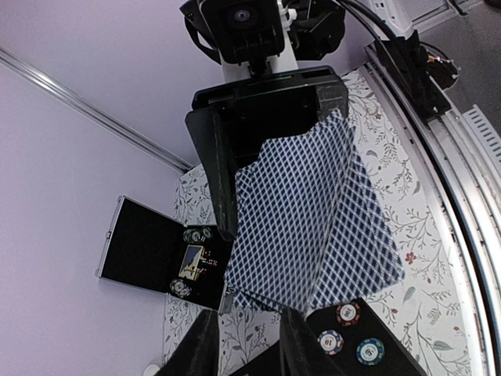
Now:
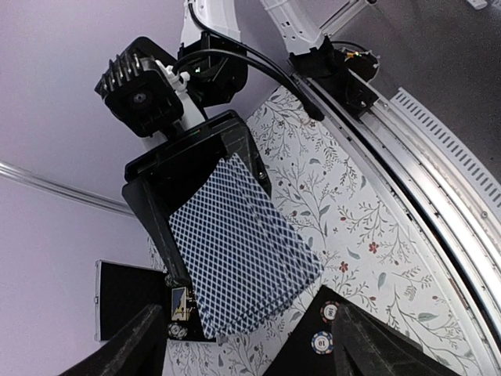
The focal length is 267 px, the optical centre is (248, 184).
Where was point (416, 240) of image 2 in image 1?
[454, 263]
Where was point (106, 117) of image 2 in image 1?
[167, 56]
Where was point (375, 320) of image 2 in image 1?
[391, 334]
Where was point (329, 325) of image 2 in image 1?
[341, 326]
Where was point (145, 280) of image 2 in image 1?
[163, 228]
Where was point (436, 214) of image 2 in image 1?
[481, 242]
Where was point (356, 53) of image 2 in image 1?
[438, 58]
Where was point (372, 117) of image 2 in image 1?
[440, 125]
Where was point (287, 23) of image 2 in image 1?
[381, 4]
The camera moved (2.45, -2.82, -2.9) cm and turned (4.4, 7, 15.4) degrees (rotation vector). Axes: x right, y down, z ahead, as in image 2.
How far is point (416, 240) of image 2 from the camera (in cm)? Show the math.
In image 1: (454, 263)
Lens distortion: too large to triangulate
Estimated depth ≈ 36.4 cm
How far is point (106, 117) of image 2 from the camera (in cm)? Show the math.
In image 1: (167, 56)
Lens distortion: too large to triangulate
Estimated depth ≈ 63.9 cm
